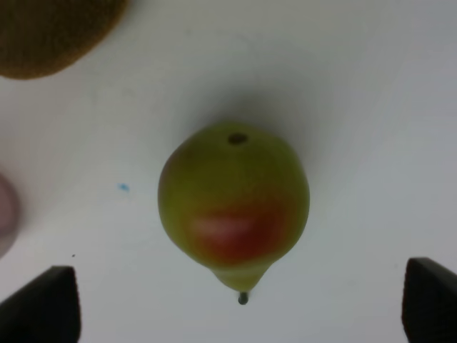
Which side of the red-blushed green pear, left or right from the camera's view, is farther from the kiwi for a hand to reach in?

right

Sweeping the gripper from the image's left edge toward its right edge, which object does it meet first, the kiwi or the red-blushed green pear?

the kiwi

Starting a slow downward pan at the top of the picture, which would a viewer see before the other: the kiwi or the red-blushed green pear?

the kiwi

